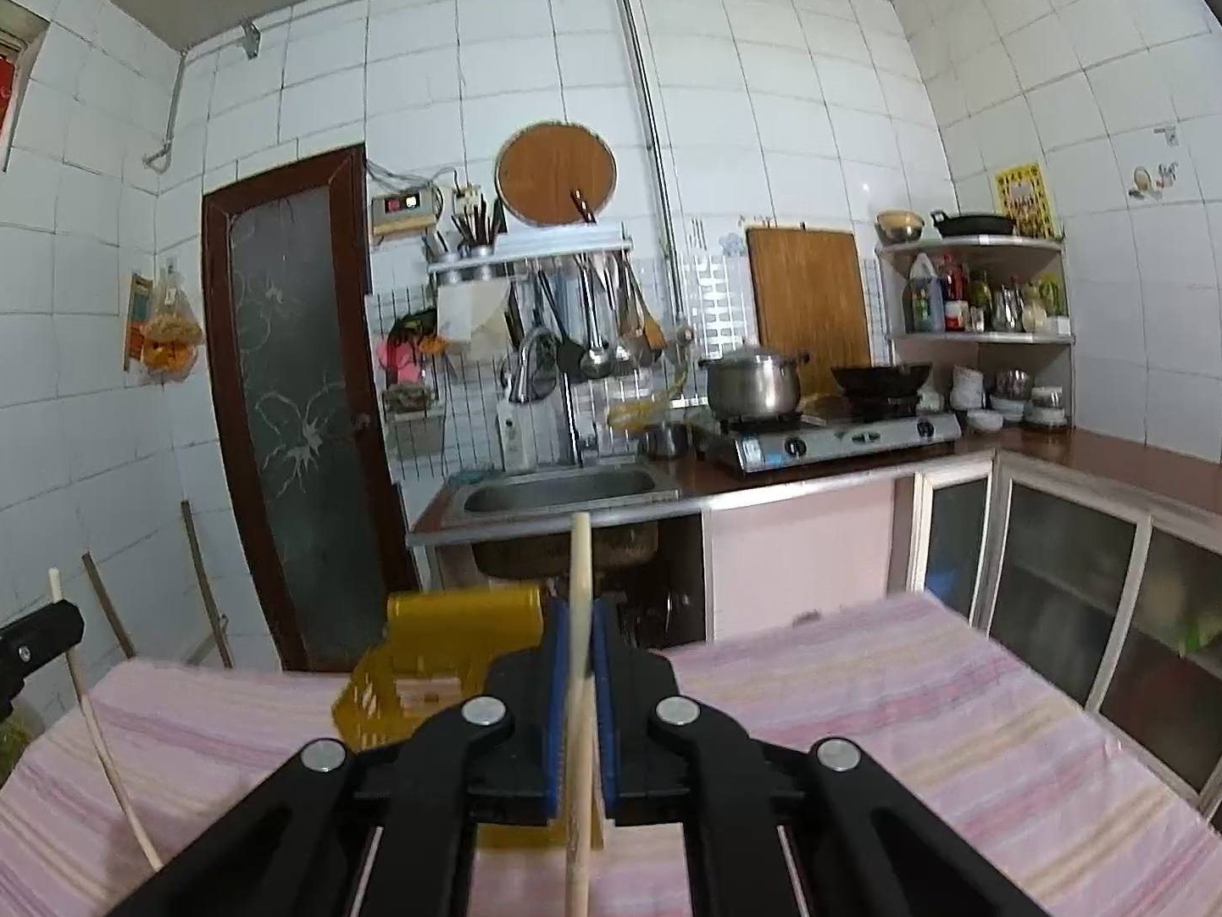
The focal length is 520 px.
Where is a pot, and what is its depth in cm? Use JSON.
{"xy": [751, 381], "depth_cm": 118.5}
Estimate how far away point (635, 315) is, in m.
1.464
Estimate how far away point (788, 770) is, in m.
0.067
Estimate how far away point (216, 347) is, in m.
1.444
